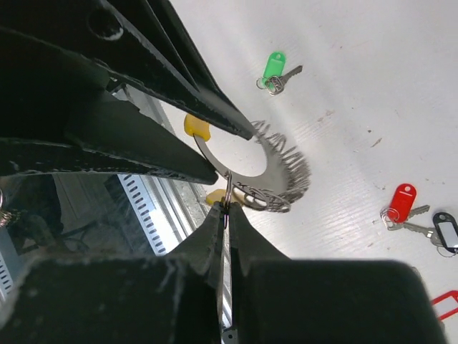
Q1. Imagine walking toward the camera from a point far beyond both objects along its line of sight. Which would you reach first, the yellow segment near <196, 127> or the red-tagged key near <404, 196>?
A1. the red-tagged key

Q2. If the yellow segment near <196, 127> were pushed toward the left edge of the photo, would it get horizontally farther from the red-tagged key near <404, 196>?
A2. yes

Q3. Which side of centre, right or left, is the only one the red-tagged key near <404, 196> is absent from?
A3. left

Q4. In top-left-origin pixel coordinates, is the y of the yellow segment near <196, 127> minus the y of the red-tagged key near <404, 196> negative or positive?
A4. negative

